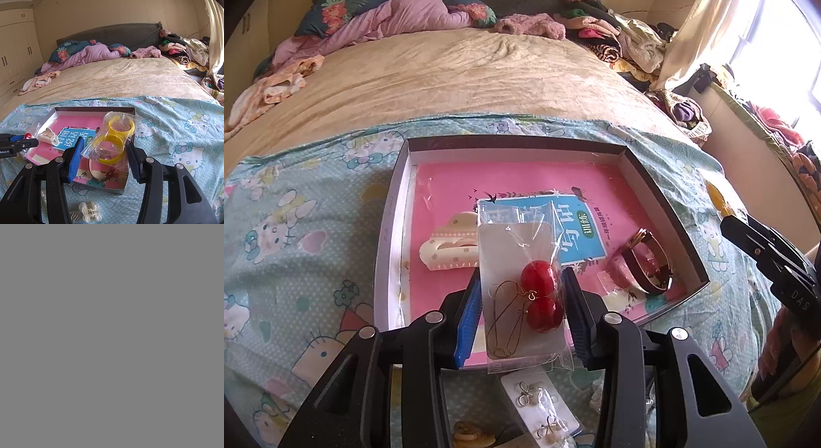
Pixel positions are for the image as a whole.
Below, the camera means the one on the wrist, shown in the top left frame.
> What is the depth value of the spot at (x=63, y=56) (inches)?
45.3 in
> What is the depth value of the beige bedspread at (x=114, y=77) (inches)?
25.4 in
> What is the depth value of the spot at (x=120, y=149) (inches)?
4.3 in
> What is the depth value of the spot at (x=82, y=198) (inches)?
5.8 in
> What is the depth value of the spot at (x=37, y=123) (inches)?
13.6 in
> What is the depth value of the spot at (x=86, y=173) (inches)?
7.3 in
